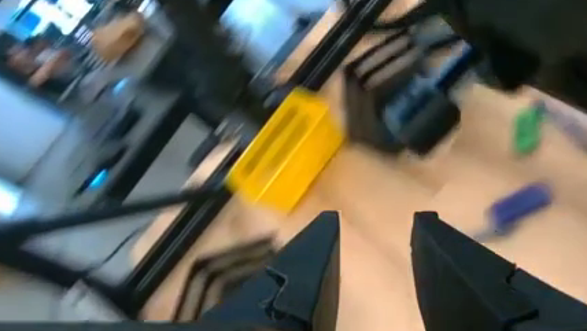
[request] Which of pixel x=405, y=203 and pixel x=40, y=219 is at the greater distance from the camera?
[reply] Pixel x=40, y=219.
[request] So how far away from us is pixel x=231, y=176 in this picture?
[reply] 62.5 cm.
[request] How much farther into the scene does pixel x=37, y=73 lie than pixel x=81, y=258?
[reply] 373.5 cm.
